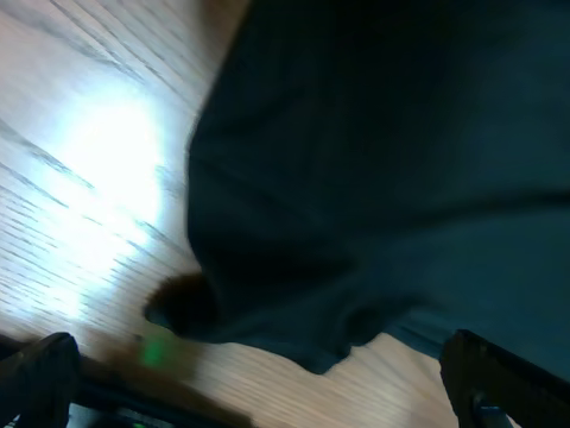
Q: lateral offset of the black T-shirt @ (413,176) from the end effector's fingertips. Roughly is fine.
=> right: 10 cm
For this image, determine the depth of the black T-shirt. Roughly is fine.
=> ~24 cm
